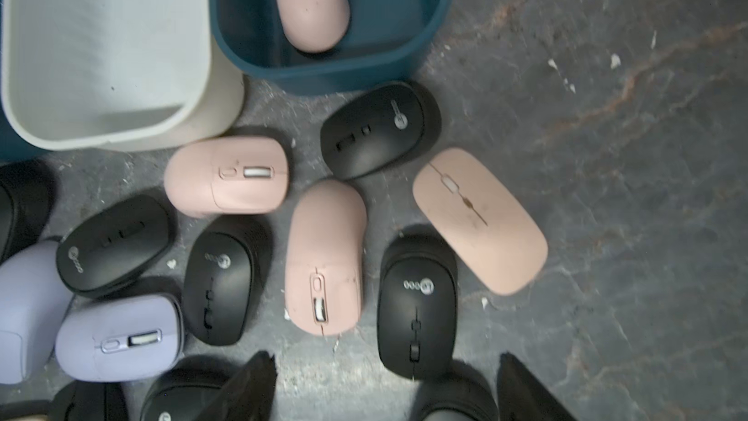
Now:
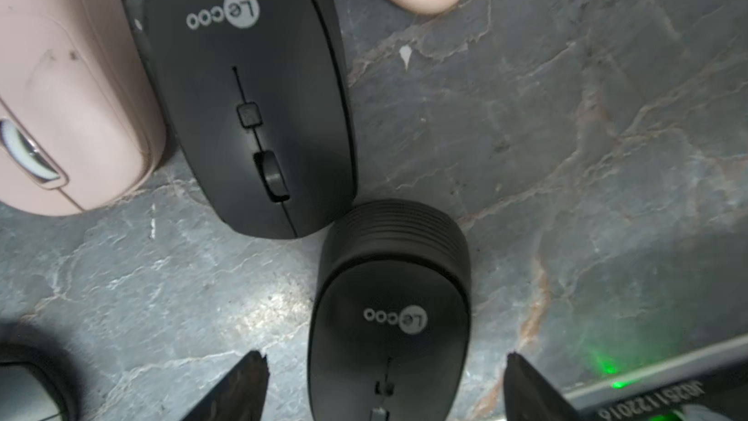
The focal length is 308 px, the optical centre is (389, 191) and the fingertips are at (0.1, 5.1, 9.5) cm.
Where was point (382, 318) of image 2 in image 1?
out of view
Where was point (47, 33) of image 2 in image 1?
[349, 271]
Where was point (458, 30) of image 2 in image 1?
[512, 299]
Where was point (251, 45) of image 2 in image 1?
[426, 300]
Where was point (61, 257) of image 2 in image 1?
[287, 344]
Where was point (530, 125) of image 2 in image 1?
[542, 358]
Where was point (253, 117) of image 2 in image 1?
[417, 326]
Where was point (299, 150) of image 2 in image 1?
[431, 344]
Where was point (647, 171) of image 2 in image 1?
[605, 405]
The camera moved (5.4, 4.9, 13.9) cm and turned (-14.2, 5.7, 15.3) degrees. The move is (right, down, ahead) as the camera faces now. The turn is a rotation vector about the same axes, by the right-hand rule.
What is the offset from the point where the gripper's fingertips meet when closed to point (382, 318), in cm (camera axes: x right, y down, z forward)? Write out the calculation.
Same point in image 1: out of view, so can't triangulate
Depth ≈ 10.2 cm
Right of the camera ≈ -0.2 cm
Down from the camera ≈ 3.9 cm
From the fingertips = (right, down, depth) - fingertips = (-0.2, 3.9, 10.2) - (0.1, 5.1, 9.5) = (-0.3, -1.2, 0.7) cm
Between the fingers? maybe
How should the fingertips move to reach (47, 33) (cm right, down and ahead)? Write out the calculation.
Same point in image 1: (349, 271)
Lens distortion: small
With the camera's turn undone = (349, 271) rotated by (14.2, -5.7, -15.3) degrees = (332, 206)
Disparity in x = 332 - 47 = 285 px
Pixels from centre = 332 - 389 = -57 px
Depth = (focal length × move right - pixels from centre × move ahead) / disparity = (308 × 5.4 - (-57) × 13.9) / 285 = (1663.2 - (-792.3)) / 285 = 2455.5 / 285 = 8.6 cm
Right of the camera ≈ -9.6 cm
Down from the camera ≈ -4.1 cm
From the fingertips = (right, down, depth) - fingertips = (-9.6, -4.1, 8.6) - (0.1, 5.1, 9.5) = (-9.7, -9.2, -0.9) cm
Between the fingers? no
